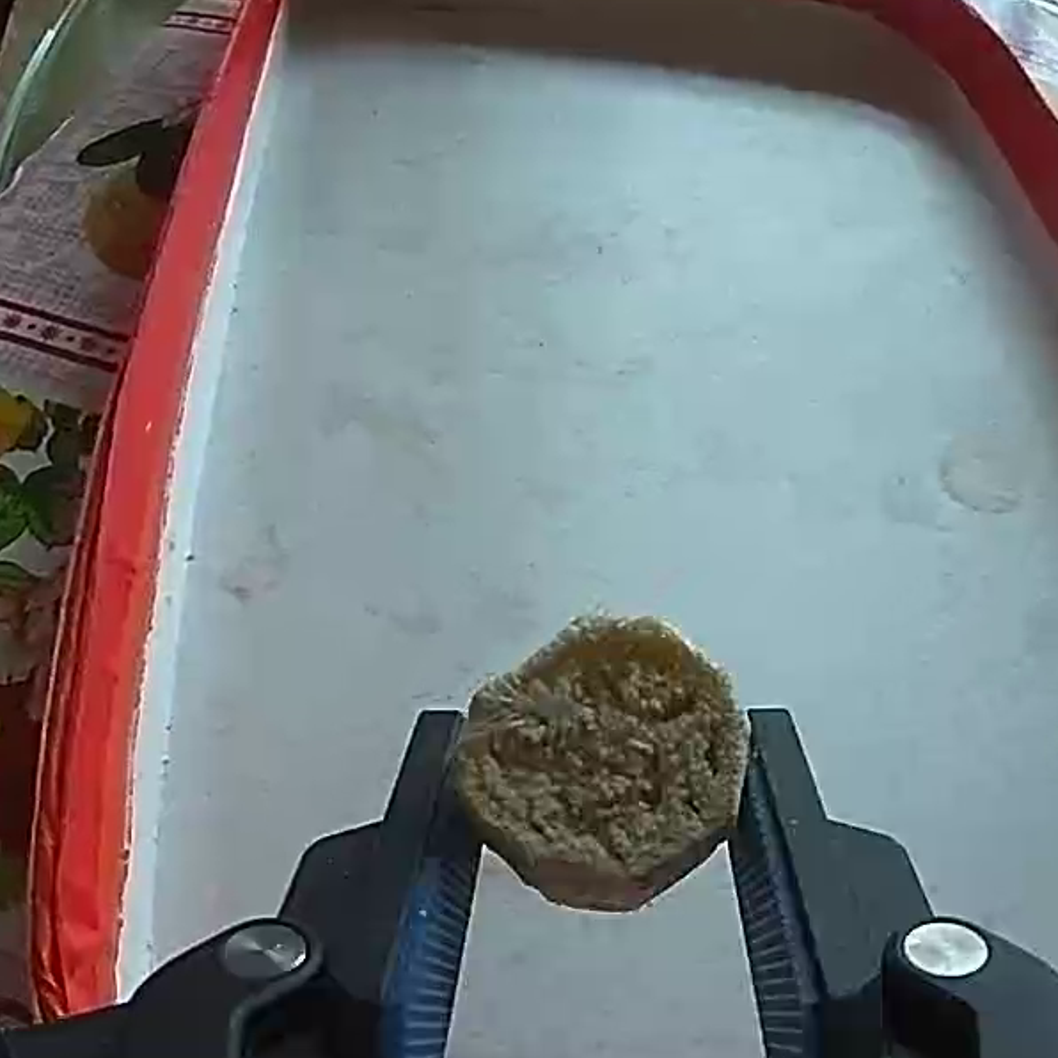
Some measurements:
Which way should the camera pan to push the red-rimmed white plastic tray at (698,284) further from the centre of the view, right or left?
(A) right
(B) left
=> (B)
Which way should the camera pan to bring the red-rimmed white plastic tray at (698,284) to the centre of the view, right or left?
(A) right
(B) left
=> (A)
